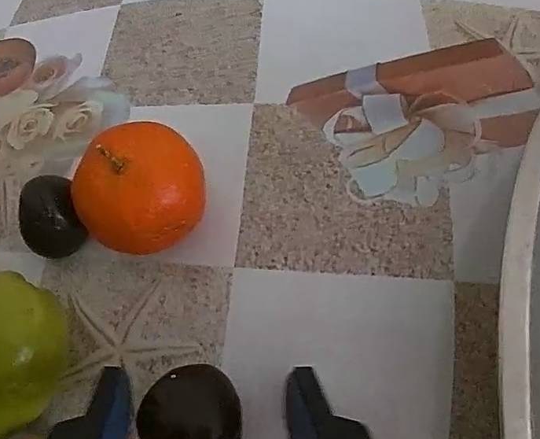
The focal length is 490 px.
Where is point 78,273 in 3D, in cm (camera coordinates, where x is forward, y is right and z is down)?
(14.9, -6.3, 1.7)

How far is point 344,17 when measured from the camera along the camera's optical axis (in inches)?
7.19

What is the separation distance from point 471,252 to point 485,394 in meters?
0.04

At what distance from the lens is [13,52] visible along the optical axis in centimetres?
20.2

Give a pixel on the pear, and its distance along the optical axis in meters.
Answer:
[1,354], 0.108 meters

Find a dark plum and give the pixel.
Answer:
[190, 417]

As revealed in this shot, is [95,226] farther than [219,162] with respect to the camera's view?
No

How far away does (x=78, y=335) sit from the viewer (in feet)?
0.46

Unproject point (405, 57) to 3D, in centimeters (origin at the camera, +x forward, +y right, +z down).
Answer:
(17.1, 5.2, -6.1)

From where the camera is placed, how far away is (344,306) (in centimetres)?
13.6

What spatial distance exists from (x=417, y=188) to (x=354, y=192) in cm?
2.1

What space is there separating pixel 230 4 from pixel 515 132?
0.410 ft

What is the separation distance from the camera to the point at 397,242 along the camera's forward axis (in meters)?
0.14

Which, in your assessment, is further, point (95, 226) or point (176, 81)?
point (176, 81)

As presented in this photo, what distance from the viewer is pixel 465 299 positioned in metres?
0.13

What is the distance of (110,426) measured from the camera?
9.0 cm

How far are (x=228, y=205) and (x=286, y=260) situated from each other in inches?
1.04

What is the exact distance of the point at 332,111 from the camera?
0.538ft
